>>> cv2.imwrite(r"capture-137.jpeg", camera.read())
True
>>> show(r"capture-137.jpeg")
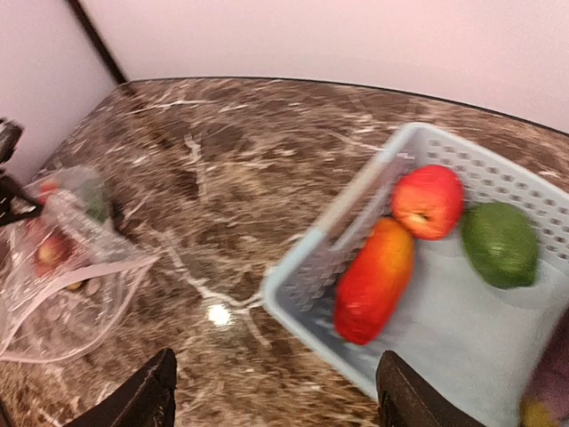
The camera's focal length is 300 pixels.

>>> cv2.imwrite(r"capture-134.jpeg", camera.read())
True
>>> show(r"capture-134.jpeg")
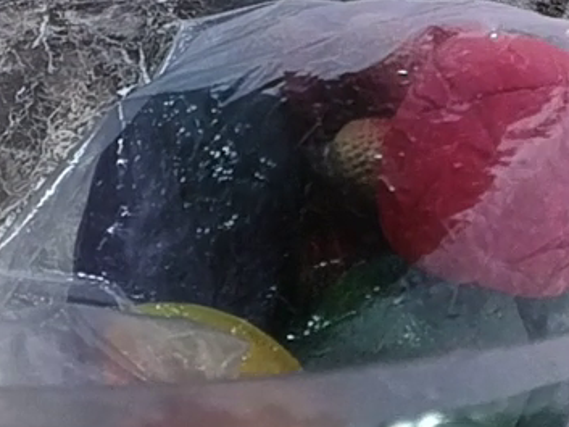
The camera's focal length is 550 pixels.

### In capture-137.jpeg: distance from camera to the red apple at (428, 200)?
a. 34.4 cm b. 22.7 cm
b

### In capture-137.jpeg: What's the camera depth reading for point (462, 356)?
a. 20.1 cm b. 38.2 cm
a

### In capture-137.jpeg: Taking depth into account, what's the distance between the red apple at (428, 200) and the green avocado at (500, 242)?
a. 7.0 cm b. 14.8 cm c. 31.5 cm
a

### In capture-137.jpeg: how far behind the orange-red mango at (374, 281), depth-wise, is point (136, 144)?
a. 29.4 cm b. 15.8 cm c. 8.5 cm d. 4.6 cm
a

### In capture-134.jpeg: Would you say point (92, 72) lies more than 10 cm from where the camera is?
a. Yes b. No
a

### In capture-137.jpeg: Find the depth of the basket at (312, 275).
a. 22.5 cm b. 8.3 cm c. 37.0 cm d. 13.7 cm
a

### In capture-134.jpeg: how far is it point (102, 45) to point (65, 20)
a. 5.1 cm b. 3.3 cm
a

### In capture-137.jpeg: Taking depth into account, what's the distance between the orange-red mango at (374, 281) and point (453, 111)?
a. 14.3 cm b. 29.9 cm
b

